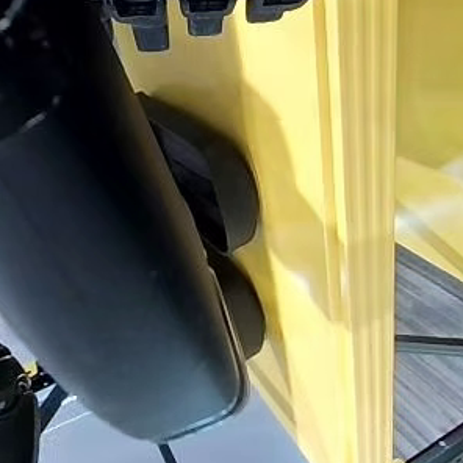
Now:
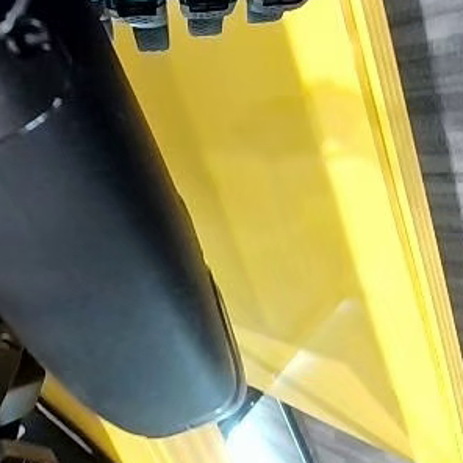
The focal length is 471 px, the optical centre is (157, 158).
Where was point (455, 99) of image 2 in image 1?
out of view
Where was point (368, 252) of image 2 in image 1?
out of view
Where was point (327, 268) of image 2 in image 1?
out of view
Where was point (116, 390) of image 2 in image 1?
on the gripper
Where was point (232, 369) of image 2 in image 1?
on the gripper
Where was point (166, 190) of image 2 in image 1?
on the gripper
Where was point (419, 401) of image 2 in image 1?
out of view
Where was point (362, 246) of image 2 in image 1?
out of view
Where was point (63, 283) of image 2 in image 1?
on the gripper
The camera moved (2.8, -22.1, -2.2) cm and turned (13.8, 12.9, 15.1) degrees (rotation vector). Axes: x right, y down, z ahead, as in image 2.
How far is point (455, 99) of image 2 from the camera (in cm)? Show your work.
Same point in image 1: out of view, so can't triangulate
Estimated depth: about 65.0 cm
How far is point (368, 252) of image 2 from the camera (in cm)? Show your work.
Same point in image 1: out of view, so can't triangulate
Estimated depth: about 61.7 cm
